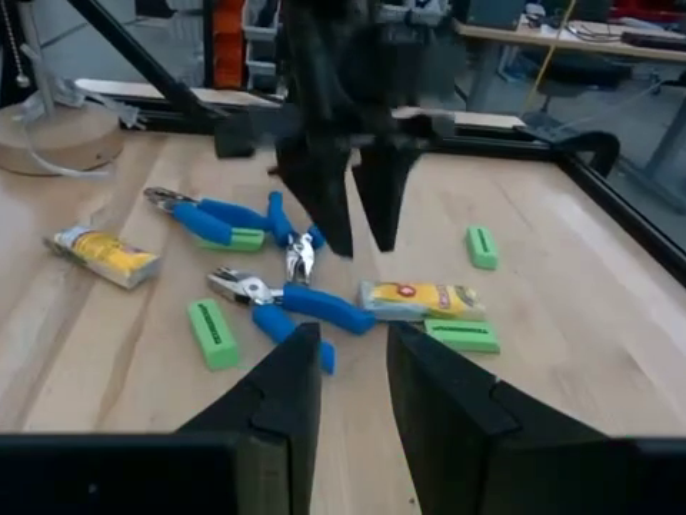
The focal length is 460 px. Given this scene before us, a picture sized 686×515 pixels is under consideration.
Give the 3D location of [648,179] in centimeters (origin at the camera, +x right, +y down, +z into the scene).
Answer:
(179.0, -45.9, 286.4)

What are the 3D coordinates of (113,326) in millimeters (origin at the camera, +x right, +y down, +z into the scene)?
(-164, 50, 319)

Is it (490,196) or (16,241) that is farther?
(490,196)

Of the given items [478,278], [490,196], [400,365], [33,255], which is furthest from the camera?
[490,196]

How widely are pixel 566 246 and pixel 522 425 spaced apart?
48.5 cm

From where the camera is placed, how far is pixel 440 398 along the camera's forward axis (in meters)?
0.075

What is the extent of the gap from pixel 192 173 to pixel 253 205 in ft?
0.305

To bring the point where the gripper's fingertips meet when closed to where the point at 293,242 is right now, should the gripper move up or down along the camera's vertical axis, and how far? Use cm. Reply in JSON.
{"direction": "up", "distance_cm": 3.3}

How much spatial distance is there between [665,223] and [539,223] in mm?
2442

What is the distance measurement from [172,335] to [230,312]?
4.7 centimetres

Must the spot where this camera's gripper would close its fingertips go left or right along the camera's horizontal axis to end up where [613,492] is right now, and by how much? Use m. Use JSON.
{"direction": "right", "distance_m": 0.020}

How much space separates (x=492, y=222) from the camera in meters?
0.517

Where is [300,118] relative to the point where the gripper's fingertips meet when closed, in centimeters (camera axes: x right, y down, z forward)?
(-2.6, -9.8, 15.1)

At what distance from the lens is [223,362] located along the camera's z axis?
30.6 centimetres

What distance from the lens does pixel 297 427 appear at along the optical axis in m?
0.063

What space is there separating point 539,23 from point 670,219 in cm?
123.6

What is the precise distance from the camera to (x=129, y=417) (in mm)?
266

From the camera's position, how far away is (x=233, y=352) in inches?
12.15

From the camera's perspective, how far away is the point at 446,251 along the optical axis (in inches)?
18.11

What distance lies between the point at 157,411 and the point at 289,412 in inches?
9.66

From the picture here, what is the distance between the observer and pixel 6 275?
0.342m

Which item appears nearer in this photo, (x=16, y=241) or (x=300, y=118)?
(x=300, y=118)

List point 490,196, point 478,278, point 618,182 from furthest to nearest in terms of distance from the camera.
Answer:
1. point 618,182
2. point 490,196
3. point 478,278

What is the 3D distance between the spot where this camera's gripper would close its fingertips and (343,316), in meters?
0.236

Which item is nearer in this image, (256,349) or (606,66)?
(256,349)

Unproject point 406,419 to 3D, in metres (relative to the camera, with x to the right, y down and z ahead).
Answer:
(0.012, 0.032, 0.091)

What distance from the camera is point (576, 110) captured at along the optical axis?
3464 mm
